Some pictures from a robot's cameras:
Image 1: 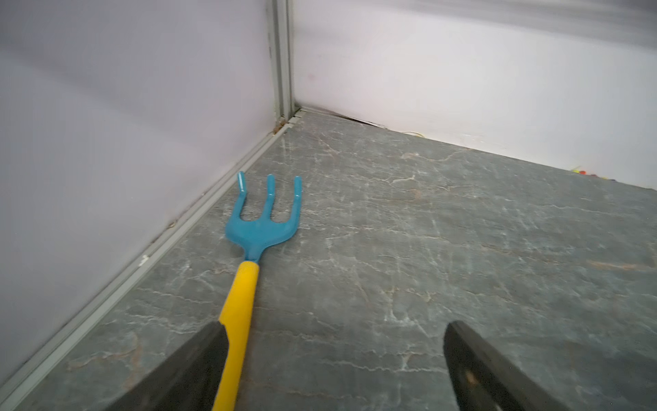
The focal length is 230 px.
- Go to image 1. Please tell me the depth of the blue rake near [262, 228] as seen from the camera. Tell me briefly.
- Roughly 234 mm from the viewpoint.
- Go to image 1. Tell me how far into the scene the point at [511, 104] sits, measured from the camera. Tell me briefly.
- Roughly 372 mm.
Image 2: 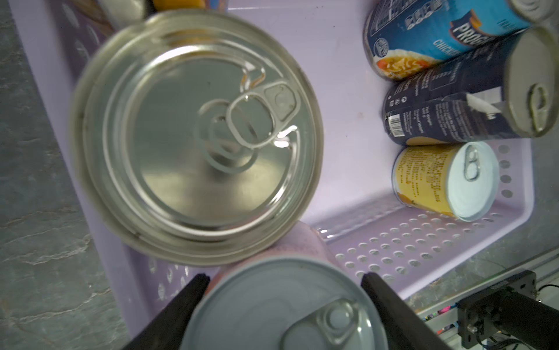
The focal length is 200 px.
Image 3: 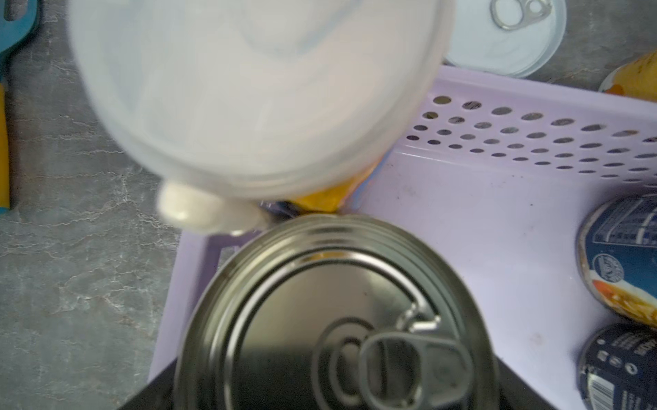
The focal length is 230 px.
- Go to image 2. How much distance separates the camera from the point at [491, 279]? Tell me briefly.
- Depth: 321 mm.
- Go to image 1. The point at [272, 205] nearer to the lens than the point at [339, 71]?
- Yes.
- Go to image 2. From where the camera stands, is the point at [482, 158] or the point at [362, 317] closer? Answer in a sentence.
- The point at [362, 317] sits closer.
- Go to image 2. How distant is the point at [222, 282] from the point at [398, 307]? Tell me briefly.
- Just about 56 mm.
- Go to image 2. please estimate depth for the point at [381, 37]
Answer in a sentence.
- I'd say 191 mm.
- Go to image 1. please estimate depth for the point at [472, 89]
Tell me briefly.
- About 378 mm.
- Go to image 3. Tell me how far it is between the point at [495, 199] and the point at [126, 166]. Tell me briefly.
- Roughly 292 mm in a straight line.
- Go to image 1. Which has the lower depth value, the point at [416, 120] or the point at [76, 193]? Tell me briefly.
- the point at [76, 193]
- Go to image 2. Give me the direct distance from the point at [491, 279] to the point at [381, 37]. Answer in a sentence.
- I'd say 400 mm.
